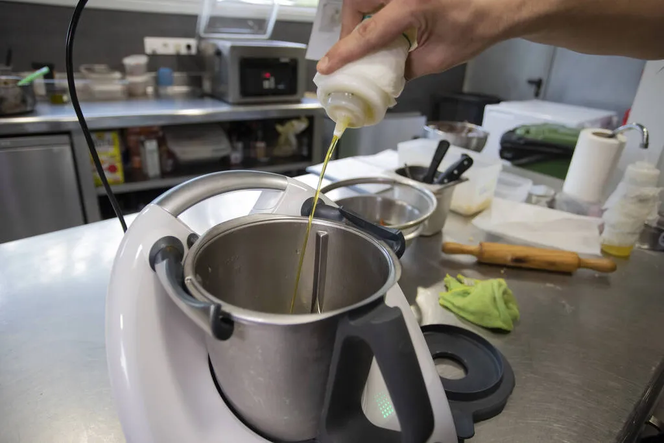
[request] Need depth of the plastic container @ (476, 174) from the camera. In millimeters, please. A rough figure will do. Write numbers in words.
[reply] one thousand one hundred eighty-three millimetres
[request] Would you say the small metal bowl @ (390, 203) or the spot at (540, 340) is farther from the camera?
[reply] the small metal bowl @ (390, 203)
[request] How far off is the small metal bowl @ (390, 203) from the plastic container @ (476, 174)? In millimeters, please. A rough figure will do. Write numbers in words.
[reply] two hundred forty-four millimetres
